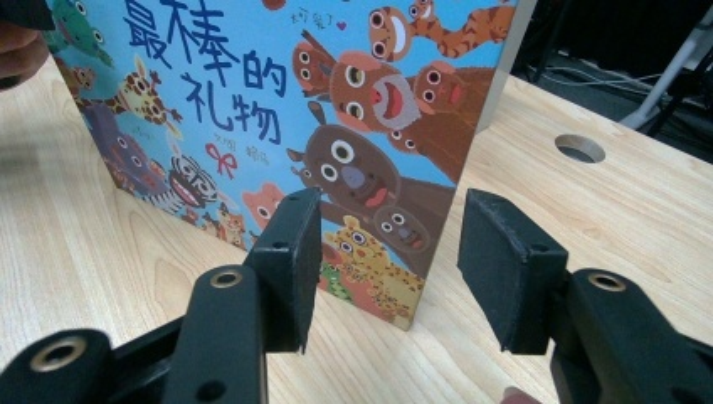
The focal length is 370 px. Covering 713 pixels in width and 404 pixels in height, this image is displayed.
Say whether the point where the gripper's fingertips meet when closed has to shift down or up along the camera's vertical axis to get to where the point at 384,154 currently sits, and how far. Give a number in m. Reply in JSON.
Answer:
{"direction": "up", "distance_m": 0.029}

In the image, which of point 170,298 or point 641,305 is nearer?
point 641,305

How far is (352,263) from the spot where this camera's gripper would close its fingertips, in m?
0.107

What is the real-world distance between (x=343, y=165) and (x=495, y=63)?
8.1 cm

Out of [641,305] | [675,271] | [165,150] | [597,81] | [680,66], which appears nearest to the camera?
[641,305]

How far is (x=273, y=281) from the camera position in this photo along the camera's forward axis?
7.5cm

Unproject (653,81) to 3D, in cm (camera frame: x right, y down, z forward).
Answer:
(132.9, -54.0, 161.2)

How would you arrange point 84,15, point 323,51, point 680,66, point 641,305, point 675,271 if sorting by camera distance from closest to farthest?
point 641,305, point 323,51, point 84,15, point 675,271, point 680,66

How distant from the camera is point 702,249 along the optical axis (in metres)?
0.287

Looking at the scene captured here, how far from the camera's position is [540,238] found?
0.077 meters

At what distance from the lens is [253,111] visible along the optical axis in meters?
0.180

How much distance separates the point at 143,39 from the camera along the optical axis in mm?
185

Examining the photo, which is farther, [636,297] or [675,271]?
[675,271]

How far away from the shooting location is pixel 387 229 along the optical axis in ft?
0.607

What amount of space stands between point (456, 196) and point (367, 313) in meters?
0.137

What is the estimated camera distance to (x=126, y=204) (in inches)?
11.60

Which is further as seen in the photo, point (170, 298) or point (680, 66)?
point (680, 66)

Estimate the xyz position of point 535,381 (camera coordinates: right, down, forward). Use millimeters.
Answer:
(106, 105, 213)

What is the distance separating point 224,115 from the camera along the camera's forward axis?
191 millimetres

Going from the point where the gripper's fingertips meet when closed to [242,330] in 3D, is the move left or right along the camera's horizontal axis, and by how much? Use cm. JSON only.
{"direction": "left", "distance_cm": 2.7}

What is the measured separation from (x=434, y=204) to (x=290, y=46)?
0.296 ft

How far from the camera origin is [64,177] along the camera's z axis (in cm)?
31.3

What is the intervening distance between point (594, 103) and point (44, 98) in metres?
1.912

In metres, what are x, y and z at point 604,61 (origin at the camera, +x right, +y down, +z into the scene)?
(1.221, -0.693, 1.771)

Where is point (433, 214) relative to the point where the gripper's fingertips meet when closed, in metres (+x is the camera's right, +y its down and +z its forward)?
(0.026, -0.003, 0.054)

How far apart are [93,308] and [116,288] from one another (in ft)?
0.056

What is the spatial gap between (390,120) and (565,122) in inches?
13.79
